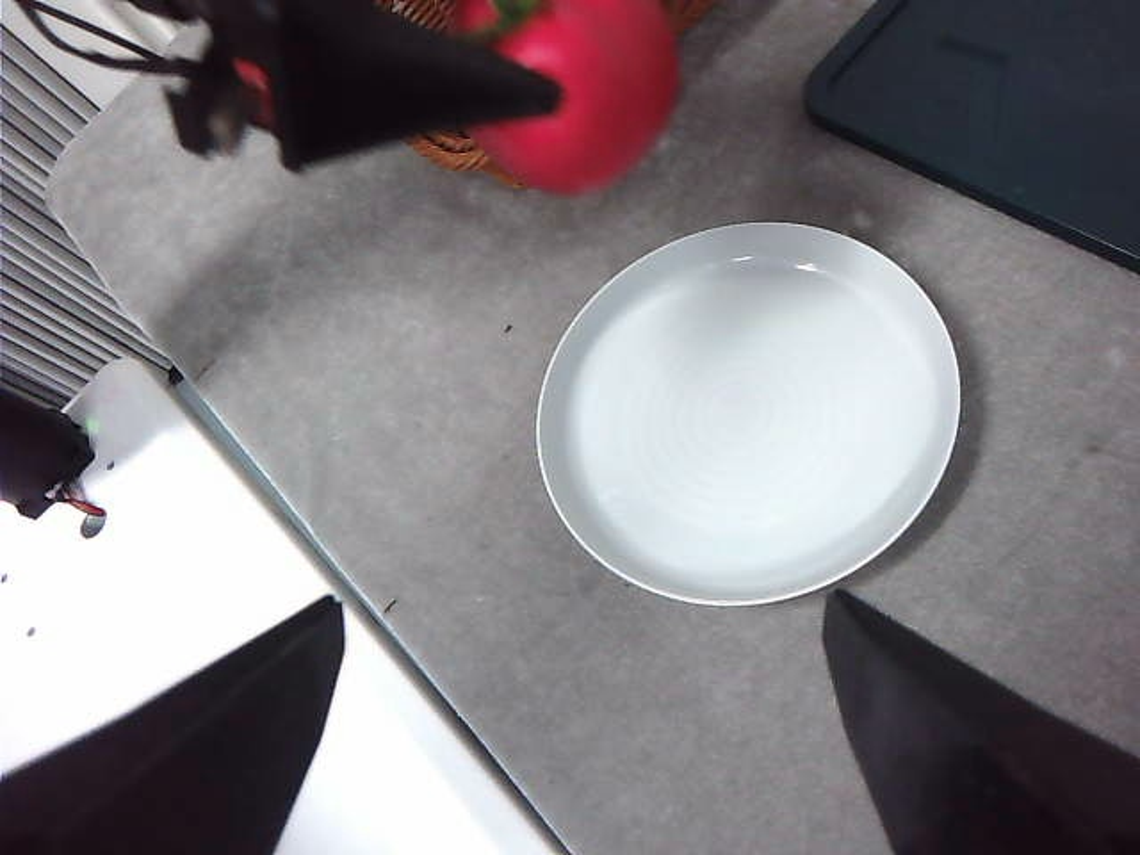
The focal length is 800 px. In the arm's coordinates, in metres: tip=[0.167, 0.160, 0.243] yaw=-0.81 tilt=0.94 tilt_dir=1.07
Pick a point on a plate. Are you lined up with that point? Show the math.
Plate: at (749, 412)
Where the gripper would land if lowered straight down: (804, 771)
Gap right in the image: about -0.004 m
Gap up in the image: about 0.150 m
Image right, in the arm's axes = (cos(yaw), sin(yaw)) = (cos(-0.81), sin(-0.81)) = (0.689, -0.724)
Image up, in the arm's axes = (-sin(yaw), cos(yaw)) = (0.724, 0.689)
Move = gap right * image right + gap up * image up = -0.004 * (0.689, -0.724) + 0.150 * (0.724, 0.689) = (0.106, 0.106) m
Goal = tip + move = (0.167, 0.160) + (0.106, 0.106) = (0.273, 0.266) m
Distance to move = sqrt(0.106^2 + 0.106^2) = 0.150 m
Lined up (within 0.02 m)? 0.150 >= 0.02, so no
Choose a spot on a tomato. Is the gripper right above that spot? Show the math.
Tomato: at (581, 89)
Where the gripper would land if lowered straight down: (804, 771)
Gap right in the image: about -0.022 m
Gap up in the image: about 0.185 m
Image right, in the arm's axes = (cos(yaw), sin(yaw)) = (cos(-0.81), sin(-0.81)) = (0.689, -0.724)
Image up, in the arm's axes = (-sin(yaw), cos(yaw)) = (0.724, 0.689)
Move = gap right * image right + gap up * image up = -0.022 * (0.689, -0.724) + 0.185 * (0.724, 0.689) = (0.119, 0.143) m
Goal = tip + move = (0.167, 0.160) + (0.119, 0.143) = (0.286, 0.303) m
Distance to move = sqrt(0.119^2 + 0.143^2) = 0.186 m
Lined up (within 0.02 m)? 0.186 >= 0.02, so no
